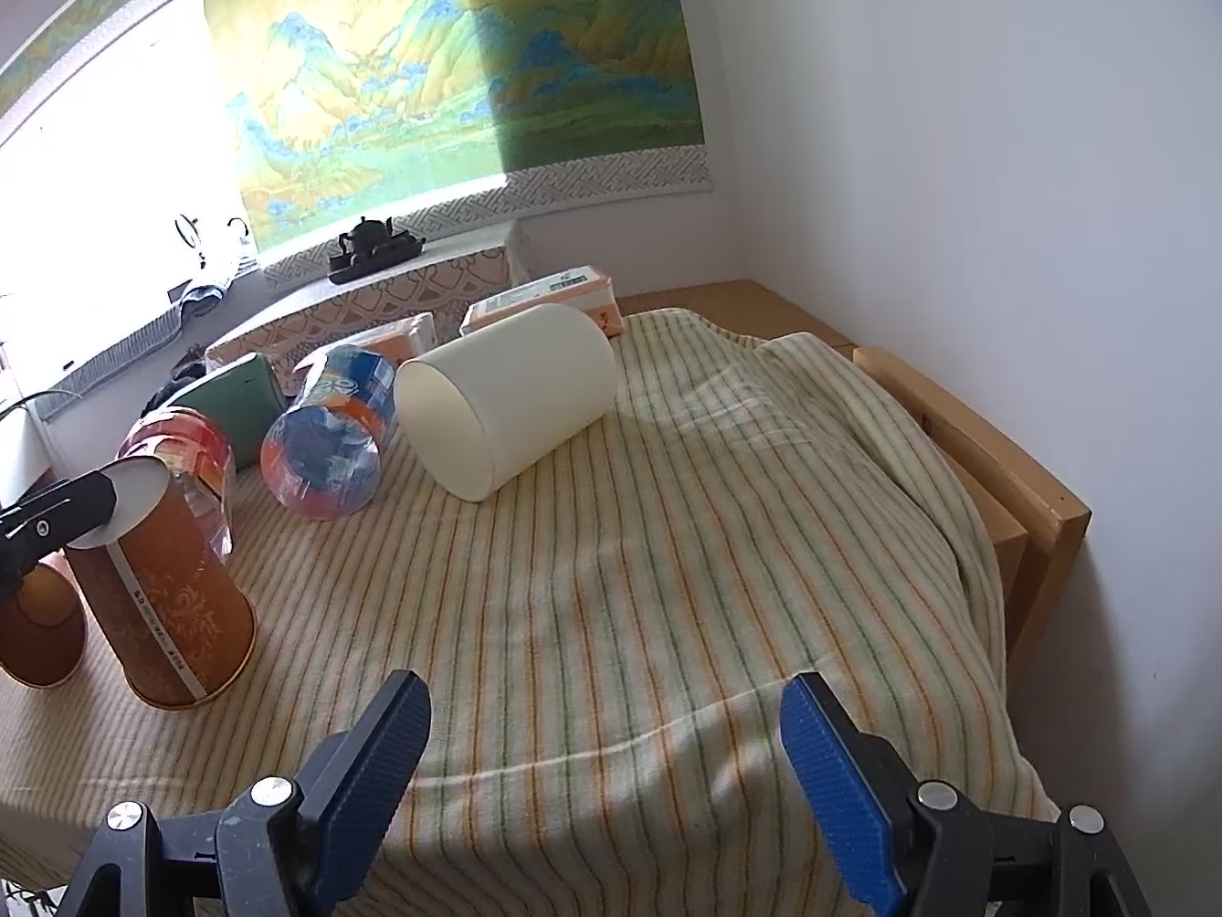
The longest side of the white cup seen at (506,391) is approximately 0.110 metres.
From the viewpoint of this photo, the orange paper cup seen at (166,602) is 0.166 metres away.
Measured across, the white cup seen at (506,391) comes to 0.067 metres.
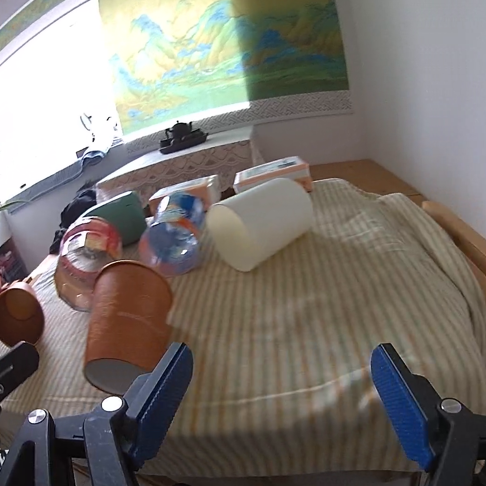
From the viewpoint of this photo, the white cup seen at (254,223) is 0.254 metres away.
